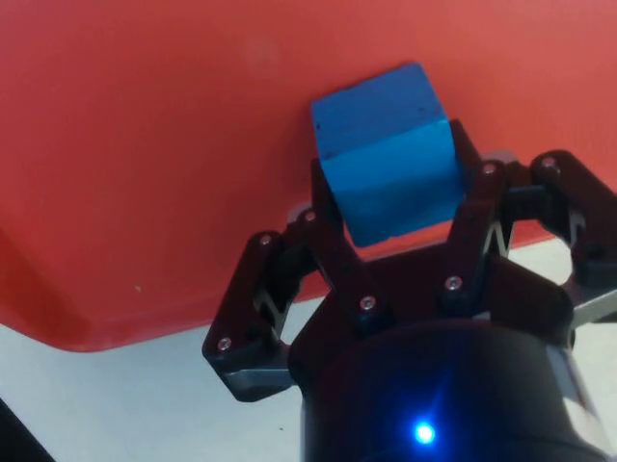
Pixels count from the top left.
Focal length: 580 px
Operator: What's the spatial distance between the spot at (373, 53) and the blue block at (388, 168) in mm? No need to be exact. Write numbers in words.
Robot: seventy millimetres
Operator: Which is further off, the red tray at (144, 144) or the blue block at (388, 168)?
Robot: the red tray
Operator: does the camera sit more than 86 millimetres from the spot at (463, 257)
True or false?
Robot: true
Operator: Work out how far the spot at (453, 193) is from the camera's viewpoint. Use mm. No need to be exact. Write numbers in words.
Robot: two hundred nine millimetres
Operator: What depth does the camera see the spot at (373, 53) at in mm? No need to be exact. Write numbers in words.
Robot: two hundred forty-nine millimetres
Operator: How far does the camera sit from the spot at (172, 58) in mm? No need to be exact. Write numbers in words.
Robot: two hundred forty-eight millimetres
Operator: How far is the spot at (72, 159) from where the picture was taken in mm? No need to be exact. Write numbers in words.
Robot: two hundred eighty-one millimetres
